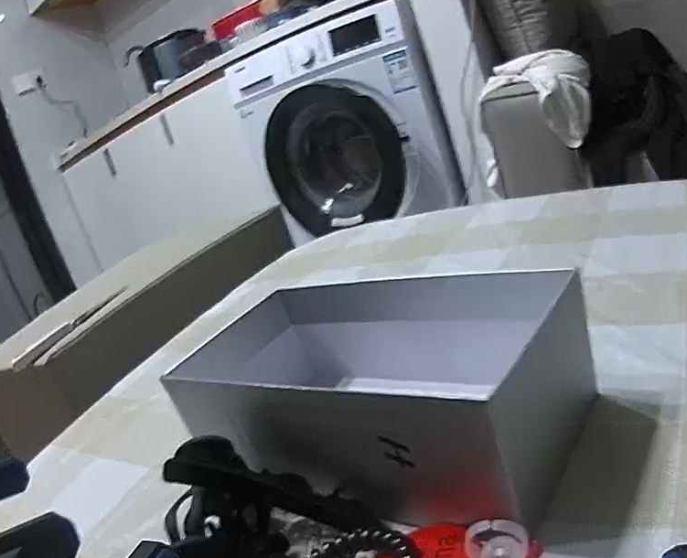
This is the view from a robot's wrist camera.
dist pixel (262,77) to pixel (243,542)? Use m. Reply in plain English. The straight-line distance between pixel (262,77) and pixel (243,542) is 1.54 metres.
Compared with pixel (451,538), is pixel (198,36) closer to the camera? no
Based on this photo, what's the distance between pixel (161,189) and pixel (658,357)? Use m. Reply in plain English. The straight-line distance between pixel (161,189) and pixel (658,357) is 2.05 metres.
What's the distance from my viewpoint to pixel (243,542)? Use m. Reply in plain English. From the lens, pixel (243,542) is about 0.20 metres away.
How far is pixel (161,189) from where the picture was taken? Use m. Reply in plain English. Looking through the camera, pixel (161,189) is about 2.07 metres away.
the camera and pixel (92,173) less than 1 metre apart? no
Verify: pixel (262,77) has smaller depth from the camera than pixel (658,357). no
